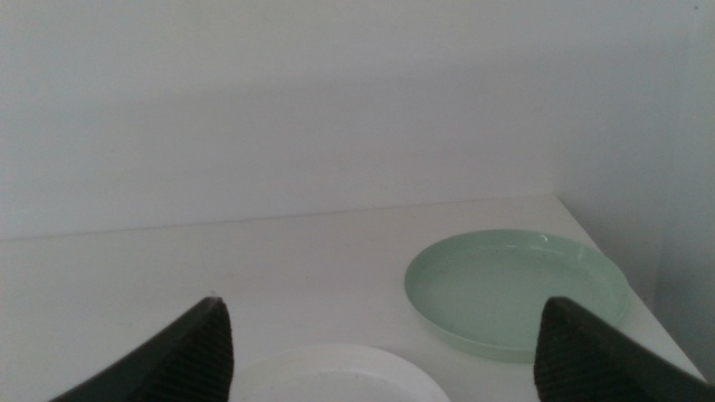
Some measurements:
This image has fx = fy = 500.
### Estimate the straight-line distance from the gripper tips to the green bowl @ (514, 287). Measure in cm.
Right now, the green bowl @ (514, 287) is 37.9 cm from the gripper tips.

